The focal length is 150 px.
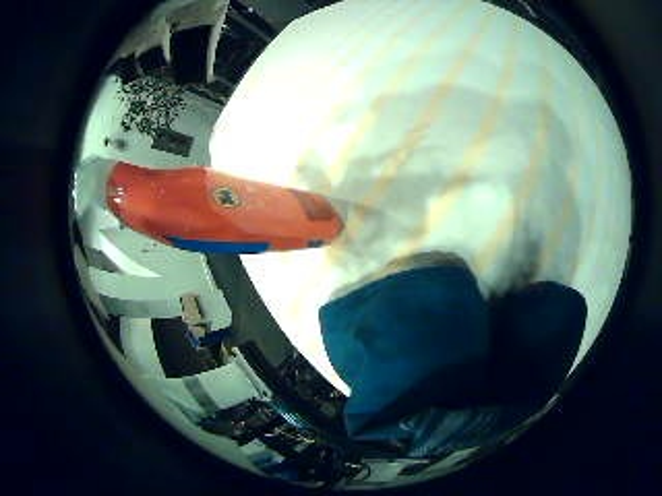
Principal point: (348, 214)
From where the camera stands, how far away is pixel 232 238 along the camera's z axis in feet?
0.24

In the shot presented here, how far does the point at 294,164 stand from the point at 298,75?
0.27m

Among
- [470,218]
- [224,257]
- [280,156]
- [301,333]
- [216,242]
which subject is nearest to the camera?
[216,242]

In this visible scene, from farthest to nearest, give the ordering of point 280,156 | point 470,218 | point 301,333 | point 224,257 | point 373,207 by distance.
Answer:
point 224,257, point 280,156, point 301,333, point 373,207, point 470,218

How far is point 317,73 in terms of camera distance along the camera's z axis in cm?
27.3

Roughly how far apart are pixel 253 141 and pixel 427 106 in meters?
0.39

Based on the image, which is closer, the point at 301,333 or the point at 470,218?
the point at 470,218

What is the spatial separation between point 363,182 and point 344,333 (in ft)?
0.51

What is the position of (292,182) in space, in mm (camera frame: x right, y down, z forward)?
(-94, -36, 240)

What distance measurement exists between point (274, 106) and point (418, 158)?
1.227 feet

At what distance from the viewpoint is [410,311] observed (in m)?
0.09

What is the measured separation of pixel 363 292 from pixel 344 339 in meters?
0.05

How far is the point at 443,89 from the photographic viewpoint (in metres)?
0.15

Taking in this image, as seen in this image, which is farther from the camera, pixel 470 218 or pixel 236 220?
pixel 470 218

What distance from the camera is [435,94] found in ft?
0.51

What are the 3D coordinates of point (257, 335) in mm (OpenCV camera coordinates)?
(-1069, 1482, 1250)

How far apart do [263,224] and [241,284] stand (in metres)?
2.12

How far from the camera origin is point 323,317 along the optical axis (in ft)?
0.48

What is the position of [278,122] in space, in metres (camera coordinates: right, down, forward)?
(-0.161, -0.180, 0.298)

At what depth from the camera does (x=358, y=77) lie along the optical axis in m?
0.22

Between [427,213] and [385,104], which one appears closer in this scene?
[427,213]

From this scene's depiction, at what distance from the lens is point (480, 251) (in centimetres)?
11.7

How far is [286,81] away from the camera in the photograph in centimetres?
33.0
